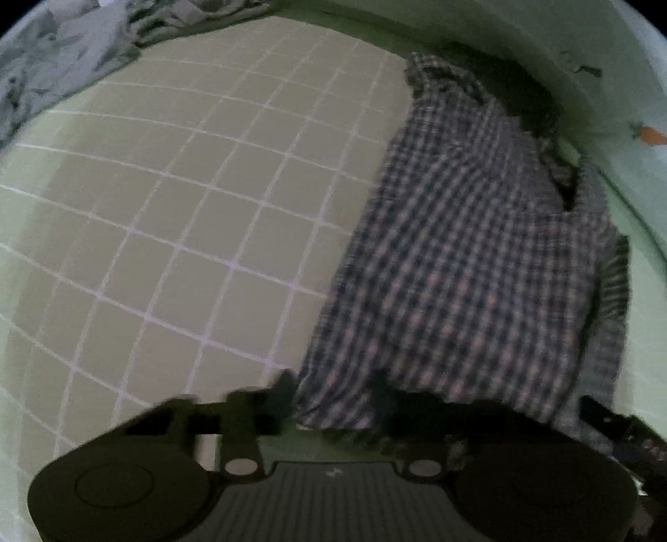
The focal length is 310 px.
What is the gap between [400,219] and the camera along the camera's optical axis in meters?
0.184

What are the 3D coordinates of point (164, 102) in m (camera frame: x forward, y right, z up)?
(0.196, -0.144, 0.179)

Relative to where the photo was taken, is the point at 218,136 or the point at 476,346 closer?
the point at 476,346

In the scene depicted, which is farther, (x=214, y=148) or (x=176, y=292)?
(x=214, y=148)

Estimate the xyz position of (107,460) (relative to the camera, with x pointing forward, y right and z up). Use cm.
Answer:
(5.3, -5.3, -3.5)

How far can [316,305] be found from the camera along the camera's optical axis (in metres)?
0.183

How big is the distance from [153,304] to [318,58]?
28.4 cm

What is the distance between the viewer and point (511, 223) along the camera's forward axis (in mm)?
203

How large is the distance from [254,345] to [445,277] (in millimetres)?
116

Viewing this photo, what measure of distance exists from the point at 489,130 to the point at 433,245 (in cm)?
15.6

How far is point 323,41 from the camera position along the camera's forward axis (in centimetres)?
25.8

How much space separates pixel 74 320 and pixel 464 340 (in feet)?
0.768

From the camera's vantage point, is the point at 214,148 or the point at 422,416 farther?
the point at 214,148

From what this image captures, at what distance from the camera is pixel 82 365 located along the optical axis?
0.143m

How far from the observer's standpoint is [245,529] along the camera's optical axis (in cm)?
4.3

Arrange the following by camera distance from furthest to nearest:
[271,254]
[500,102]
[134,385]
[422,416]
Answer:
[500,102]
[271,254]
[134,385]
[422,416]

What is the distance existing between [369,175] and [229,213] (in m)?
0.106

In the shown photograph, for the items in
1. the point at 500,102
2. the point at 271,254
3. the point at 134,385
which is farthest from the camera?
the point at 500,102

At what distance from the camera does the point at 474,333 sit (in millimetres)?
162

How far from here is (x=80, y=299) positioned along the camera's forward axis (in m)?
0.150

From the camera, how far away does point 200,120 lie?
0.650ft

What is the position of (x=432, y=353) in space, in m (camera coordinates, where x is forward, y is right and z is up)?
(0.164, 0.054, -0.023)

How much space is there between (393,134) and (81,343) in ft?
0.926
